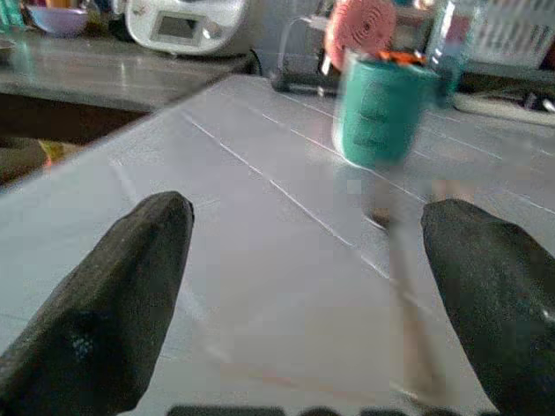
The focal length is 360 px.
Is the point at x=389, y=271 at a shallower depth than the point at x=473, y=44?
yep

For this image, is the point at x=483, y=300 less than 4 centimetres away from the camera?
nope

Estimate depth: the point at x=208, y=45. Give it in cm.
79.2 centimetres, roughly.

What's the depth to the point at x=317, y=11 in cm?
Maybe 86.0 centimetres.

Does the point at x=392, y=294 appear closer to the camera than the point at x=418, y=114 in this picture?
yep

